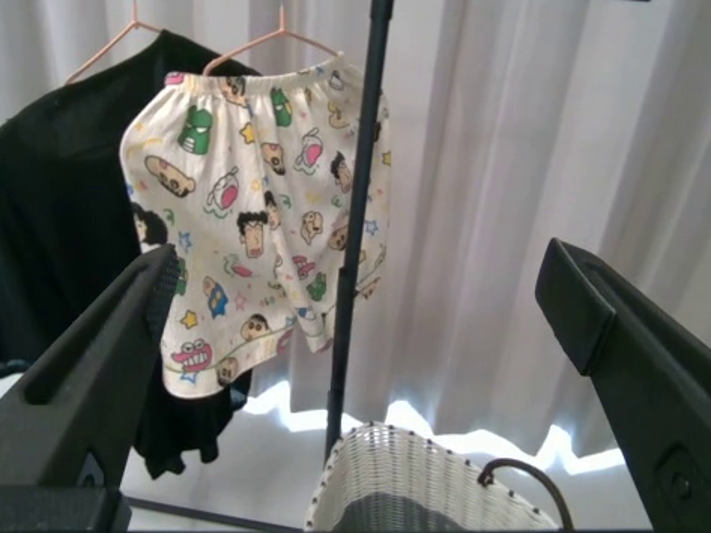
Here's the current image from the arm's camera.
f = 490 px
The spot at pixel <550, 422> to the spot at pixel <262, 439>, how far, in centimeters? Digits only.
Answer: 78.4
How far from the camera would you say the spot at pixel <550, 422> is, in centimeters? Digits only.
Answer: 134.9
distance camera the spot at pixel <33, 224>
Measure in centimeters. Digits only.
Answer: 53.8
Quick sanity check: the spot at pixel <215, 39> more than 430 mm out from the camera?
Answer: yes
